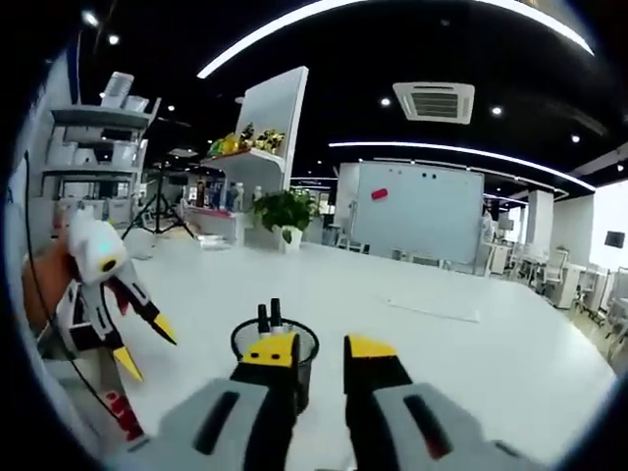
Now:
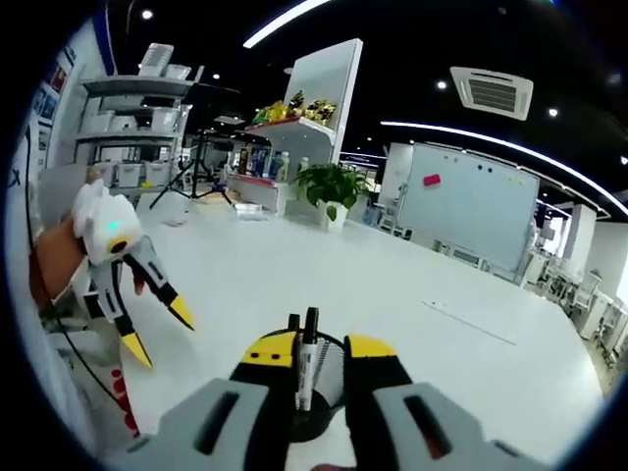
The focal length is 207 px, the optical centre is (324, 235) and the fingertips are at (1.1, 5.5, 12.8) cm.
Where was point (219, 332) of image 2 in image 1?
[199, 345]
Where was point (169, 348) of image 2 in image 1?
[155, 363]
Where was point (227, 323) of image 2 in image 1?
[205, 336]
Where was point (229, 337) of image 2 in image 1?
[208, 349]
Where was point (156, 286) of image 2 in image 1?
[140, 304]
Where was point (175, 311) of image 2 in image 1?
[158, 327]
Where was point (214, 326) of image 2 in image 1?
[194, 340]
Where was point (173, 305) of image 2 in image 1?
[156, 321]
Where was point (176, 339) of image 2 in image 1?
[161, 353]
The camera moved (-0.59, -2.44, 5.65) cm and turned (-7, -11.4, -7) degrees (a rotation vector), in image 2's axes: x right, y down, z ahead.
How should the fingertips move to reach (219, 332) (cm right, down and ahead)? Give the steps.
Same point in image 1: (199, 345)
Lens distortion: too large to triangulate
Depth by eye ≈ 24.9 cm
Right of the camera ≈ -15.3 cm
Down from the camera ≈ 14.0 cm
Offset = (right, down, depth) - fingertips = (-15.3, 14.0, 24.9) - (1.1, 5.5, 12.8) = (-16.4, 8.5, 12.1) cm
Between the fingers? no
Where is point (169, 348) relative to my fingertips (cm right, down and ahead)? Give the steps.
Same point in image 1: (155, 363)
Lens distortion: noticeable, but triangulation still works here
Without the rotation = (155, 363) rotated by (7, 11.4, 7) degrees = (211, 302)
Shift in y = 302 - 348 = -46 px
Pixels from centre = 302 - 235 = 67 px
Depth = (focal length * move down - pixels from centre * move ahead) / shift = (207 * (-2.44) - 67 * 5.65) / (-46) = (-505.08 - 378.55) / (-46) = -883.63 / (-46) = 19.2 cm
Right of the camera ≈ -21.4 cm
Down from the camera ≈ 15.6 cm
Offset = (right, down, depth) - fingertips = (-21.4, 15.6, 19.2) - (1.1, 5.5, 12.8) = (-22.5, 10.1, 6.4) cm
Between the fingers? no
